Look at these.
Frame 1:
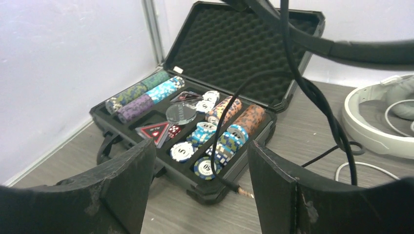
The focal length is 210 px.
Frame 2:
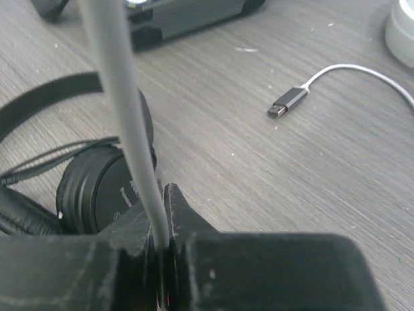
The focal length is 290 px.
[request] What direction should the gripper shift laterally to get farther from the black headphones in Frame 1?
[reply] left
